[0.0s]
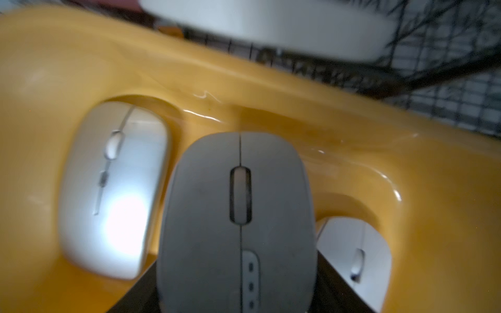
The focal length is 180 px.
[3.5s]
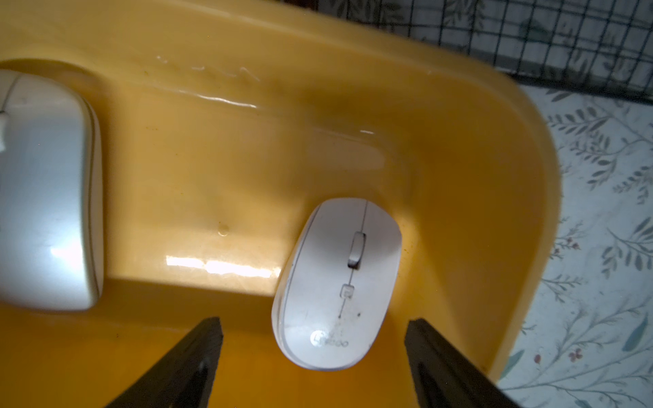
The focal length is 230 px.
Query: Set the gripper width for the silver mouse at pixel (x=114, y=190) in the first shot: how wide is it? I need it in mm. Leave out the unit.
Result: 54
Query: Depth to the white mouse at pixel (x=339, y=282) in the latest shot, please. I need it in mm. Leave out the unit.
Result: 123
